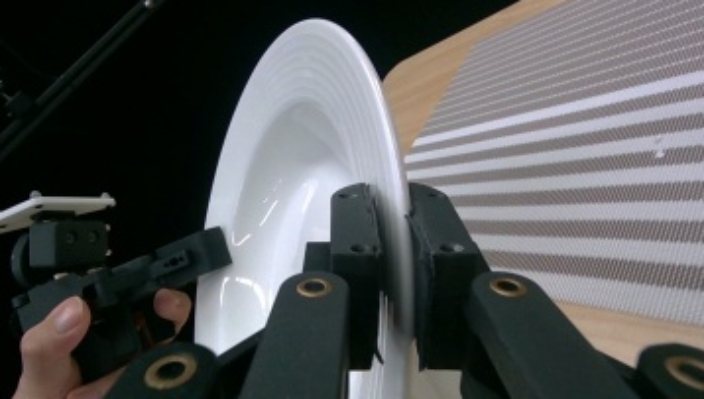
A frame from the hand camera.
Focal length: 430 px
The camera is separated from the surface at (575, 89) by thirty centimetres.
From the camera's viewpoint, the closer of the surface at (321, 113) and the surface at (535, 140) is the surface at (321, 113).
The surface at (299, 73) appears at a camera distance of eighteen centimetres.
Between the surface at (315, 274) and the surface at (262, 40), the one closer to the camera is the surface at (315, 274).
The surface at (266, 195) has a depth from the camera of twenty-three centimetres.
